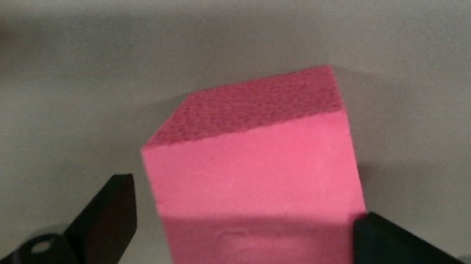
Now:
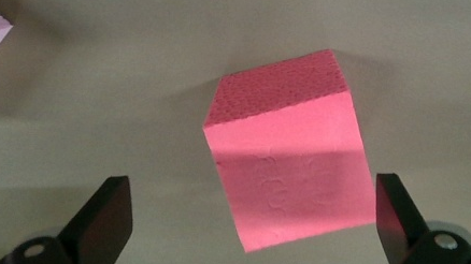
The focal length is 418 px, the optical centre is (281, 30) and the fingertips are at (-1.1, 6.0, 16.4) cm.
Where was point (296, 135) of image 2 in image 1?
[269, 169]
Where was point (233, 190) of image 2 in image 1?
[179, 243]
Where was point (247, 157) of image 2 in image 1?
[200, 197]
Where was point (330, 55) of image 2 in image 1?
[328, 70]
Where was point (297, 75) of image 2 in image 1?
[281, 91]
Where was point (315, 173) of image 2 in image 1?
[293, 225]
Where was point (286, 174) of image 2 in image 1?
[253, 224]
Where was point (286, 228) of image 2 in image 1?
out of view
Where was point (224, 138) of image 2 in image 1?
[169, 169]
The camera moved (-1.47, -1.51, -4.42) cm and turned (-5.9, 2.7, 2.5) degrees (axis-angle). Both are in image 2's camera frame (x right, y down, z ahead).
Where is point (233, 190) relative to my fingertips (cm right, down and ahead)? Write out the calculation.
Same point in image 1: (179, 243)
Lens distortion: small
With the camera's turn undone = (179, 243) rotated by (5.9, -2.7, -2.5) degrees = (171, 198)
Disparity in x = 171 - 233 = -62 px
Pixels from centre = 171 - 281 = -110 px
Depth = (focal length * move right - pixels from centre * move ahead) / disparity = (418 * (-1.47) - (-110) * (-4.42)) / (-62) = (-614.46 - 486.2) / (-62) = -1100.66 / (-62) = 17.8 cm
Right of the camera = (x - centre x) * depth / focal length = (233 - 281) * 17.8 / 418 = -2.0 cm
Down from the camera = (y - centre y) * depth / focal length = (190 - 30) * 17.8 / 418 = 6.8 cm
From the fingertips = (right, down, depth) - fingertips = (-2.0, 6.8, 17.8) - (-1.1, 6.0, 16.4) = (-0.9, 0.8, 1.4) cm
If I closed now, would that point be between the fingertips? maybe
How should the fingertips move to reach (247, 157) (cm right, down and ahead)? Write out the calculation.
Same point in image 1: (200, 197)
Lens distortion: small
With the camera's turn undone = (200, 197) rotated by (5.9, -2.7, -2.5) degrees = (189, 154)
Disparity in x = 189 - 247 = -58 px
Pixels from centre = 189 - 281 = -92 px
Depth = (focal length * move right - pixels from centre * move ahead) / disparity = (418 * (-1.47) - (-92) * (-4.42)) / (-58) = (-614.46 - 406.64) / (-58) = -1021.1 / (-58) = 17.6 cm
Right of the camera = (x - centre x) * depth / focal length = (247 - 281) * 17.6 / 418 = -1.4 cm
Down from the camera = (y - centre y) * depth / focal length = (157 - 30) * 17.6 / 418 = 5.3 cm
From the fingertips = (right, down, depth) - fingertips = (-1.4, 5.3, 17.6) - (-1.1, 6.0, 16.4) = (-0.3, -0.7, 1.2) cm
If I closed now, would that point be between the fingertips? maybe
